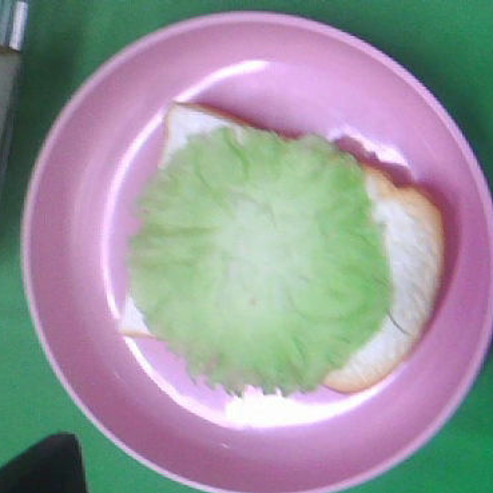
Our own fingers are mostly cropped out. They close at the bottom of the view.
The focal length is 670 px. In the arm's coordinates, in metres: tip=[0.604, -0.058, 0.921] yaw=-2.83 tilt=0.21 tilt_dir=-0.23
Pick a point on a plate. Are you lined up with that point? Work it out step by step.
Plate: pixel (291, 74)
Spot straight below the gripper: (389, 279)
Gap right in the picture ≈ -0.046 m
Gap up in the picture ≈ 0.080 m
Picture right, in the arm's axes = (cos(yaw), sin(yaw)) = (cos(-2.83), sin(-2.83)) = (-0.952, -0.307)
Picture up, in the arm's axes = (-sin(yaw), cos(yaw)) = (0.307, -0.952)
Move = gap right × picture right + gap up × picture up = -0.046 × (-0.952, -0.307) + 0.080 × (0.307, -0.952) = (0.068, -0.062) m
Target = tip + move = (0.604, -0.058) + (0.068, -0.062) = (0.672, -0.120) m
Length of the move = √(0.068² + (-0.062)²) = 0.092 m
Lined up (within 0.02 m)? 0.092 ≥ 0.02, so no
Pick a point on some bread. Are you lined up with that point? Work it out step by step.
Bread: pixel (406, 217)
Spot straight below the gripper: (389, 279)
Gap right in the picture ≈ 0.006 m
Gap up in the picture ≈ 0.025 m
Picture right, in the arm's axes = (cos(yaw), sin(yaw)) = (cos(-2.83), sin(-2.83)) = (-0.952, -0.307)
Picture up, in the arm's axes = (-sin(yaw), cos(yaw)) = (0.307, -0.952)
Move = gap right × picture right + gap up × picture up = 0.006 × (-0.952, -0.307) + 0.025 × (0.307, -0.952) = (0.002, -0.026) m
Target = tip + move = (0.604, -0.058) + (0.002, -0.026) = (0.606, -0.084) m
Length of the move = √(0.002² + (-0.026)²) = 0.026 m
Lined up (within 0.02 m)? 0.026 ≥ 0.02, so no
